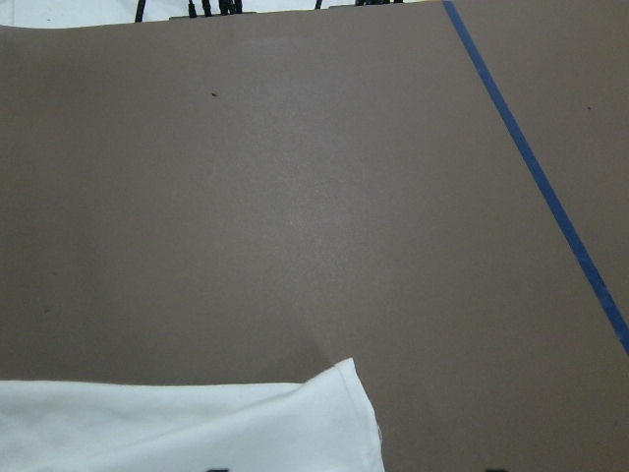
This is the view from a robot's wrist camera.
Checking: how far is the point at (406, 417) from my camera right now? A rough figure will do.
about 10 inches
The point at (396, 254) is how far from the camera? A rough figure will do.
about 11 inches
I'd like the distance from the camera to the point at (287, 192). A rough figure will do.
about 12 inches
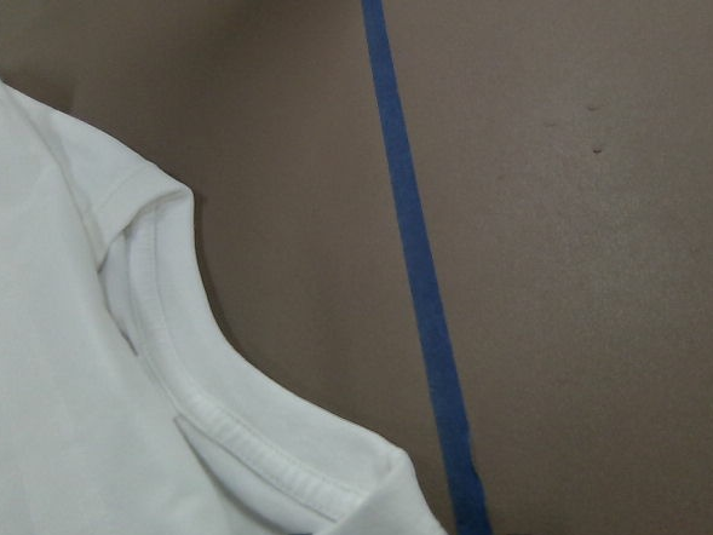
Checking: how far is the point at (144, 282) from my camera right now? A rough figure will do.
about 9 inches
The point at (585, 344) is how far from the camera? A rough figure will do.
about 7 inches
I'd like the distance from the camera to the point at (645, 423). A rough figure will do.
about 7 inches
